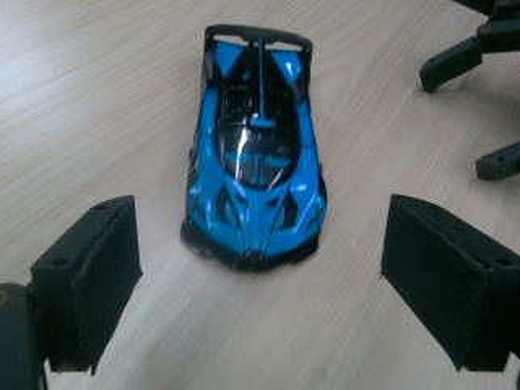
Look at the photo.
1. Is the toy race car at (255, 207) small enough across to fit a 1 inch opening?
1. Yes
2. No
2. No
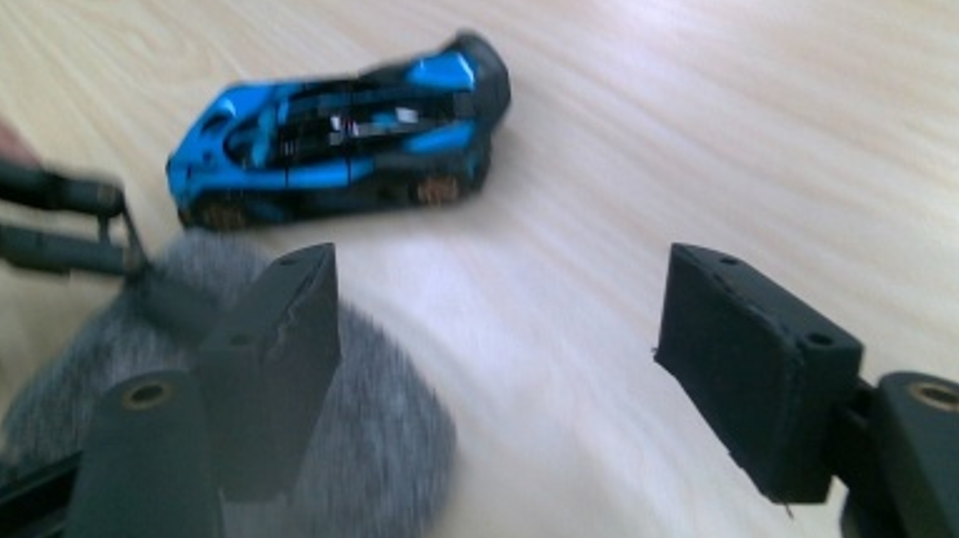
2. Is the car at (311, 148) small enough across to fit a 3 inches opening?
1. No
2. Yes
2. Yes
